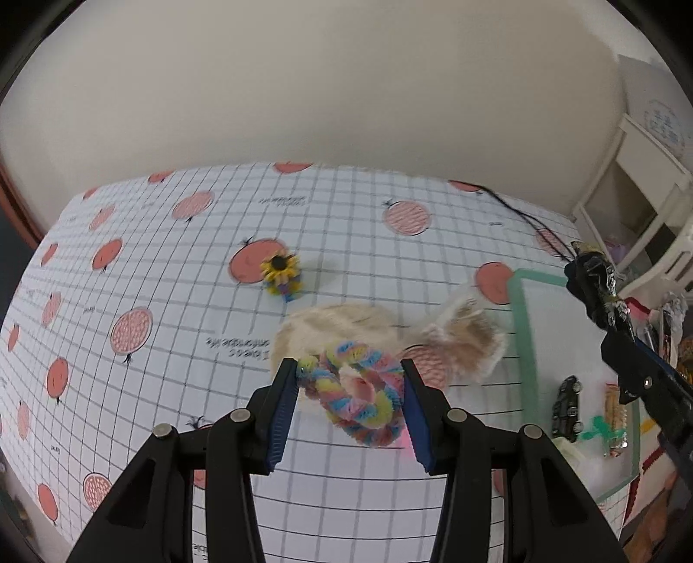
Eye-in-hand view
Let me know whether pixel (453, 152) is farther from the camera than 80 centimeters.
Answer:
No
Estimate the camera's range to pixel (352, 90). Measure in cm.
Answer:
34.7 centimeters
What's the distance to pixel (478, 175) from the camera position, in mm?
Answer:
450 millimeters
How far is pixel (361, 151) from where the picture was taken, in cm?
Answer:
44.9 centimeters
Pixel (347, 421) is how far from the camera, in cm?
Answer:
10.0 centimeters
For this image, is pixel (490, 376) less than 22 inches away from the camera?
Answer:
Yes
